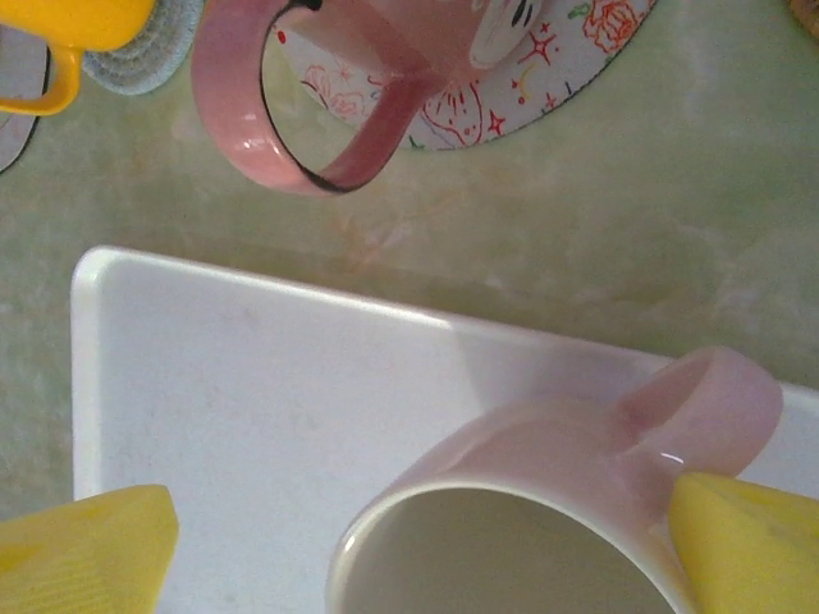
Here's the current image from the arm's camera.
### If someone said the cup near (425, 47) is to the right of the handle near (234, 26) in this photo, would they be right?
yes

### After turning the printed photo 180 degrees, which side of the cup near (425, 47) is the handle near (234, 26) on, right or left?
right

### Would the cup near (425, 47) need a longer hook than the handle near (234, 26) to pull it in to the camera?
yes

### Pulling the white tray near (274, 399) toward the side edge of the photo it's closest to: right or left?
left

